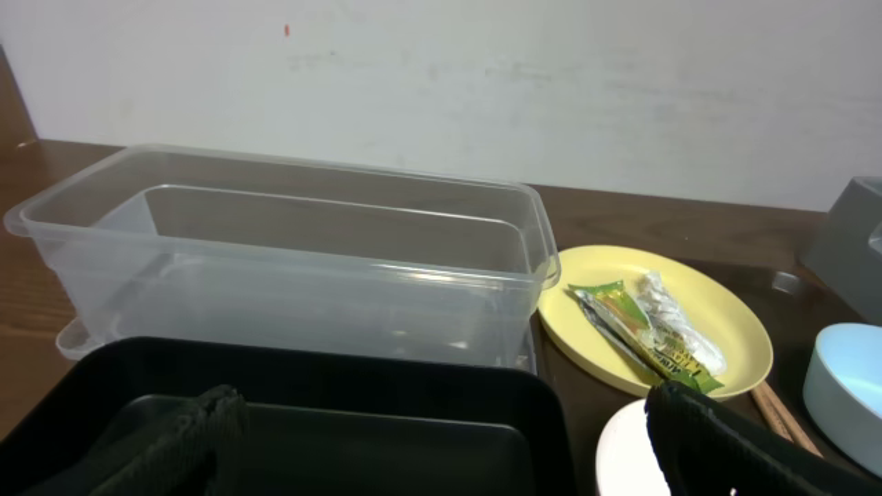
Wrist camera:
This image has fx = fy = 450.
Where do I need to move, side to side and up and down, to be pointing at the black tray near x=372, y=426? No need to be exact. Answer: Slide 43 millimeters left and 145 millimeters down.
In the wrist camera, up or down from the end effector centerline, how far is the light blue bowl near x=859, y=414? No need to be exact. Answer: Moving 131 millimeters down aligns it.
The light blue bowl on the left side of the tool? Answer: No.
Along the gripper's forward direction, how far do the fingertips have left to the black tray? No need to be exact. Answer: That'd be 126 millimeters.
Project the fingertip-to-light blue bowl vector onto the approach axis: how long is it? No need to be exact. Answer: Roughly 123 millimeters.
